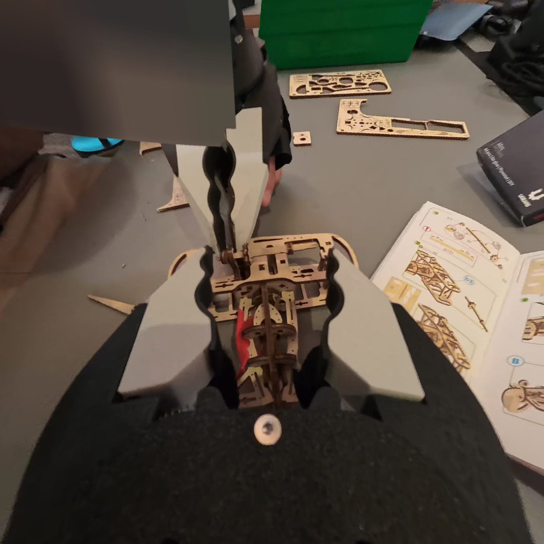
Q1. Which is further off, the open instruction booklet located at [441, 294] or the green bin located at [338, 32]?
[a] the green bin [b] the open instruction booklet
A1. [a] the green bin

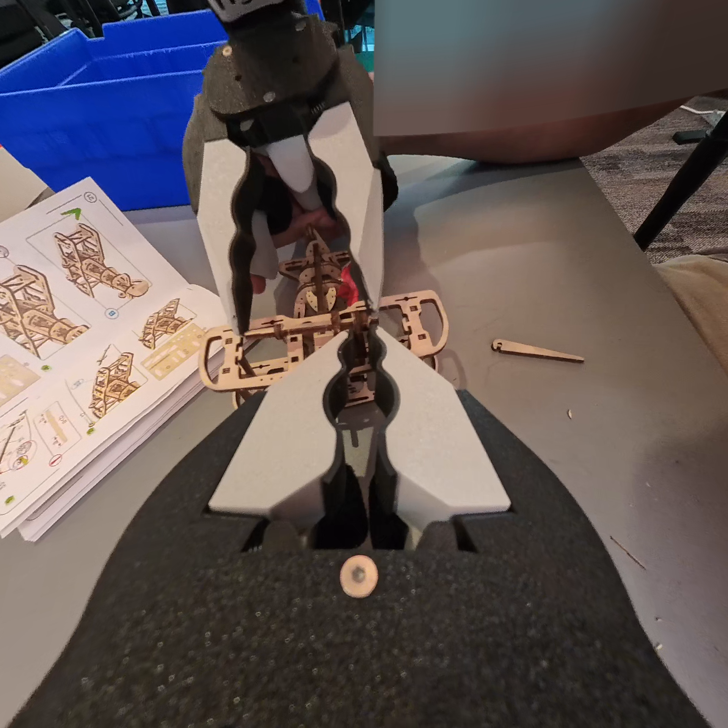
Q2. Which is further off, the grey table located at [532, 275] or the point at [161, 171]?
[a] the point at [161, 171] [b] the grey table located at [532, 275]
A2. [a] the point at [161, 171]

